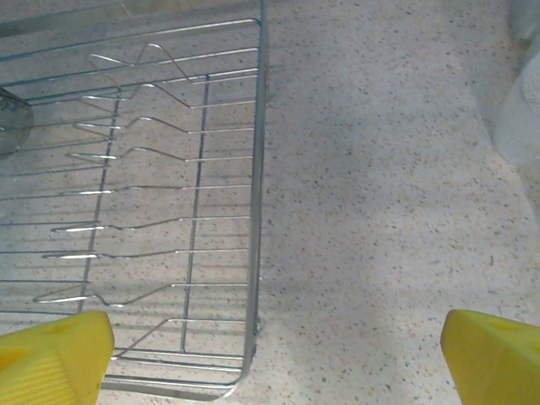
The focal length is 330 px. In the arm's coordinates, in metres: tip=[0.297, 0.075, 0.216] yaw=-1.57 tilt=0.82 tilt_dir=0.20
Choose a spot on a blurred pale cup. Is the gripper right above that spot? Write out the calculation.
Blurred pale cup: at (523, 118)
Where the gripper would land: (324, 323)
Gap right in the picture ≈ 0.151 m
Gap up in the picture ≈ 0.134 m
Picture right, in the arm's axes = (cos(yaw), sin(yaw)) = (cos(-1.57), sin(-1.57)) = (0.001, -1.000)
Picture up, in the arm's axes = (-sin(yaw), cos(yaw)) = (1.000, 0.001)
Move = gap right · picture right + gap up · picture up = 0.151 · (0.001, -1.000) + 0.134 · (1.000, 0.001) = (0.134, -0.151) m
New position = tip + move = (0.297, 0.075) + (0.134, -0.151) = (0.431, -0.076) m
Distance to move = √(0.134² + (-0.151)²) = 0.202 m
Lined up (within 0.02 m)? 0.202 ≥ 0.02, so no
